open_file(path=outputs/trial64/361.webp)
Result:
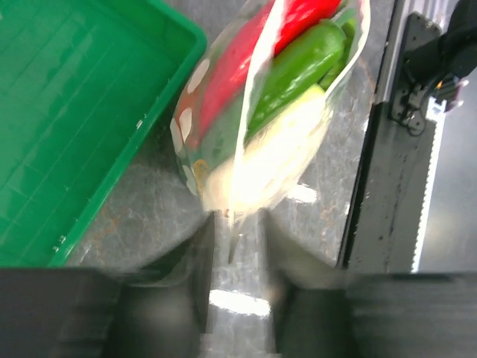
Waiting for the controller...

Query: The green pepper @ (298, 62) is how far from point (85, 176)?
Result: 25.9 centimetres
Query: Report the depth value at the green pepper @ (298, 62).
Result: 17.8 centimetres
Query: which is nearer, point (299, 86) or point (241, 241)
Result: point (299, 86)
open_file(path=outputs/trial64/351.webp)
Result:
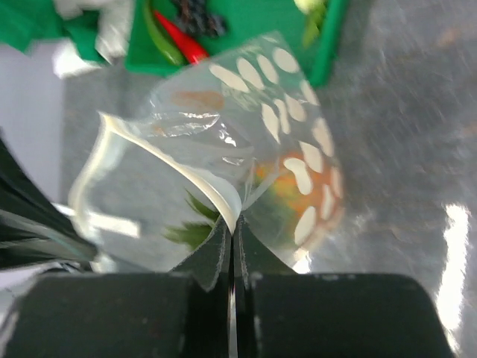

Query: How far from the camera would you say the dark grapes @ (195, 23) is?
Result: 46.9 centimetres
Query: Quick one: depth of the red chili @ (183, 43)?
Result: 48.3 centimetres
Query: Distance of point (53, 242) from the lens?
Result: 21.8 centimetres
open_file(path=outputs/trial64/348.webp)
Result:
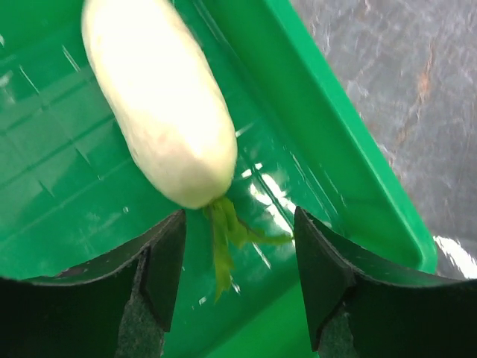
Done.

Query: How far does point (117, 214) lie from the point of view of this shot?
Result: 17.9 centimetres
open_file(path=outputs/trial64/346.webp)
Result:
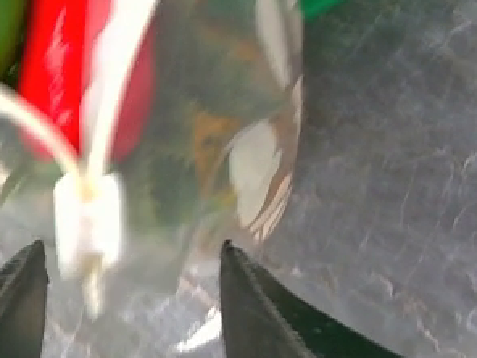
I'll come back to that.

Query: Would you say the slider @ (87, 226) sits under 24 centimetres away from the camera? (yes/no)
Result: yes
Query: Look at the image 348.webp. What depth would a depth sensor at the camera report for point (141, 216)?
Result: 18.2 centimetres
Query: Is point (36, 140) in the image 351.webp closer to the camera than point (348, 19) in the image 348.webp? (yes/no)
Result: no
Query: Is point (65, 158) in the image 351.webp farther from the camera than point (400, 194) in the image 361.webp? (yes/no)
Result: yes
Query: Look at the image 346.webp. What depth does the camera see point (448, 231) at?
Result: 32.1 centimetres
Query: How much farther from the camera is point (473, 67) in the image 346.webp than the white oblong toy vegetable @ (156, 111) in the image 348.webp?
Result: 18.0 centimetres
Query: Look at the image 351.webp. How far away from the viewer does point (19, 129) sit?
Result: 74.7 centimetres
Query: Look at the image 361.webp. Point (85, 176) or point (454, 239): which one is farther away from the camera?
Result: point (454, 239)
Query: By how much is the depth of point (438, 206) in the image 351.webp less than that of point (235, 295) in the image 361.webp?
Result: 5.1 centimetres
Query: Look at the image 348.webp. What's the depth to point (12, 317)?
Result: 4.3 centimetres
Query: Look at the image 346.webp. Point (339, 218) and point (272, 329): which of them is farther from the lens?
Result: point (339, 218)
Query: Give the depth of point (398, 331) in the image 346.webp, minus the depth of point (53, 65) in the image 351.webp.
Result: -46.5 centimetres
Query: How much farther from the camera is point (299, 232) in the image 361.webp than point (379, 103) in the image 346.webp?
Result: 7.2 centimetres
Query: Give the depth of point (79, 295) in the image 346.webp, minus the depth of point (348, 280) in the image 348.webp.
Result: 27.5 centimetres
